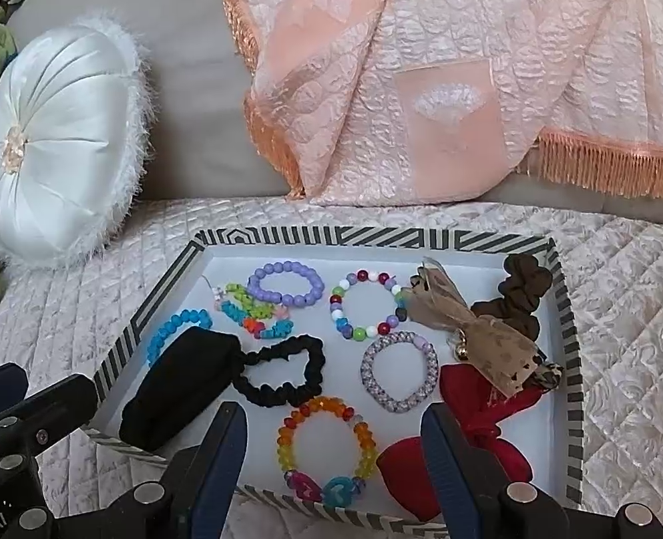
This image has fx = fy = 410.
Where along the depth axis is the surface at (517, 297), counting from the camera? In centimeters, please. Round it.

26

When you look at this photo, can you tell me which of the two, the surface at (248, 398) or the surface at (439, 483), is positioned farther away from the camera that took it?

surface at (248, 398)

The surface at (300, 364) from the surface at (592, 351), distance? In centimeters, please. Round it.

22

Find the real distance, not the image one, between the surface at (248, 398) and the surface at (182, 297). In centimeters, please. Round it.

14

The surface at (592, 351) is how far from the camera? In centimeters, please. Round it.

25

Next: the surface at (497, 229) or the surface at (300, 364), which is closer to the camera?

surface at (300, 364)

